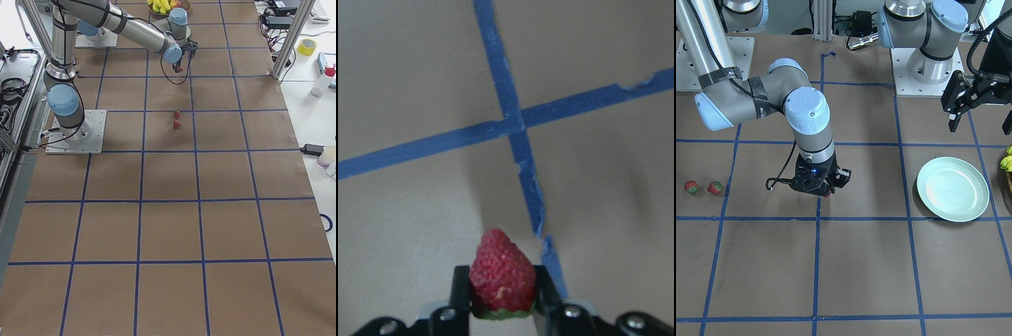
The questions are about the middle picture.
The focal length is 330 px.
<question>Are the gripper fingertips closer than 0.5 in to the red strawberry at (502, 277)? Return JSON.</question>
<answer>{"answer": false}</answer>
